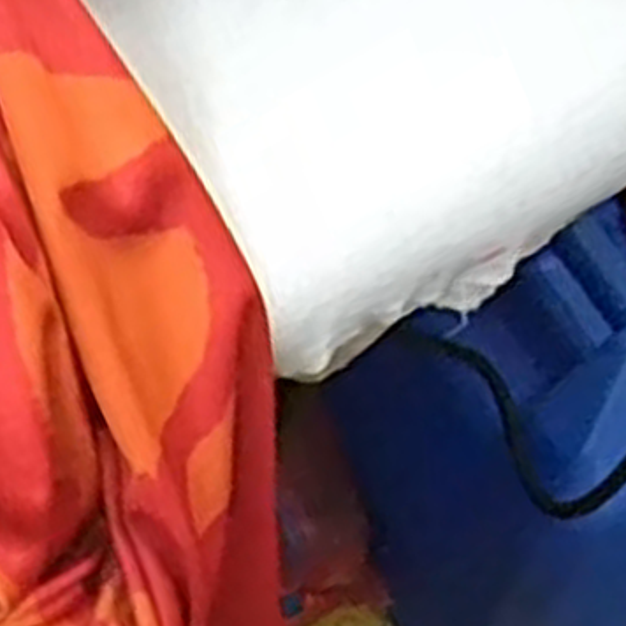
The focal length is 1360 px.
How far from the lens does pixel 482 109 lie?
400mm

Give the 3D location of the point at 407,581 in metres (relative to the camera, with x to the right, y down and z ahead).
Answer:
(0.071, 0.201, 1.012)

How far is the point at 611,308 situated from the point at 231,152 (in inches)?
18.02

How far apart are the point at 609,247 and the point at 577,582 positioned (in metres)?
0.219

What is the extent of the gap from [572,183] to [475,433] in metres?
0.421

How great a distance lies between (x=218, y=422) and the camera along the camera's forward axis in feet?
1.177

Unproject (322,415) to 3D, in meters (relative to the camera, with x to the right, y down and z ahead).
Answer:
(0.007, 0.072, 0.948)

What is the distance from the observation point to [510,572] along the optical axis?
0.896m

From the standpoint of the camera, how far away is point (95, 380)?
1.094ft

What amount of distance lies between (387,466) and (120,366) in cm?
62.5

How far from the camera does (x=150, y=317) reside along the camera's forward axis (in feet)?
1.128

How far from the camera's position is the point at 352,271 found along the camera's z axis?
384mm

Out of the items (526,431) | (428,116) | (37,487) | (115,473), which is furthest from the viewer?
(526,431)

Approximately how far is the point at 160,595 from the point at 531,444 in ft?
1.409

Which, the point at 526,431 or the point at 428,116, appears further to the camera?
the point at 526,431

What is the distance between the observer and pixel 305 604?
99.0cm

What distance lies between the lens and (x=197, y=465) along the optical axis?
14.09 inches

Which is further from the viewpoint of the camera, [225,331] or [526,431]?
[526,431]

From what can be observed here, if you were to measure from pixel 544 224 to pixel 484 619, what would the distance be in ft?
1.955

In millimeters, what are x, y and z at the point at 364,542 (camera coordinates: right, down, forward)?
(38, 167, 985)

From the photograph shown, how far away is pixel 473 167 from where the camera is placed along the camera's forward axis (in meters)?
0.397

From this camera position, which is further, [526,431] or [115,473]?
[526,431]

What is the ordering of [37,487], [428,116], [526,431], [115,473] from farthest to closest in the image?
[526,431], [428,116], [115,473], [37,487]
